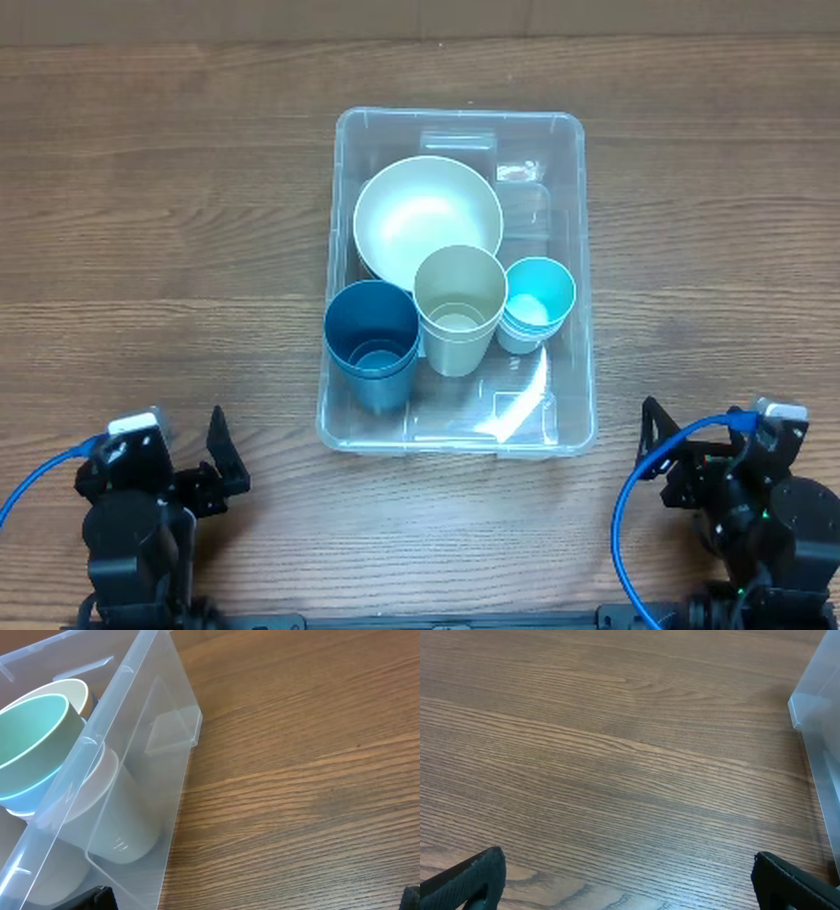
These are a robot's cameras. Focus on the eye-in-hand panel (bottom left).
gripper line-up move for the teal cup near (x=20, y=735): Left by 163 millimetres, up by 23 millimetres
end effector advance needed to reach the teal cup near (x=20, y=735): 131 millimetres
